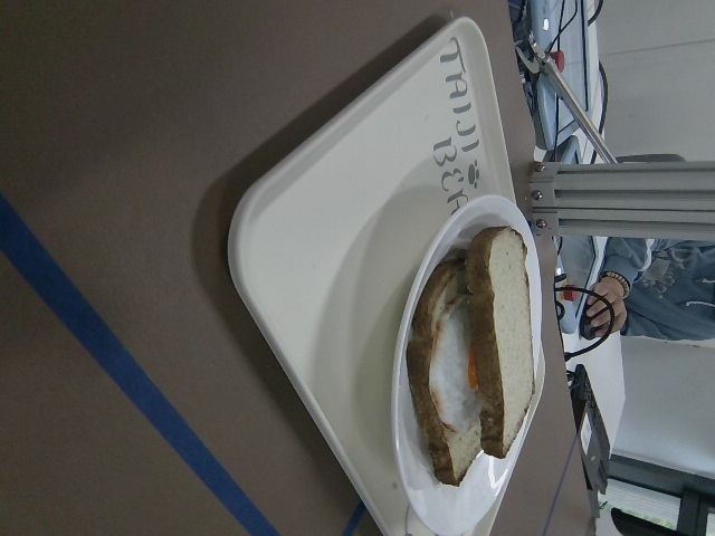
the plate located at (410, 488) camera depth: 29 cm
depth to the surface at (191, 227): 21 cm
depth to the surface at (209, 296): 21 cm
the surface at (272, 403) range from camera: 24 cm
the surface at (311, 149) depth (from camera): 25 cm
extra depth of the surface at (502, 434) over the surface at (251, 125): 10 cm
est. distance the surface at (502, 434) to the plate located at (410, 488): 8 cm
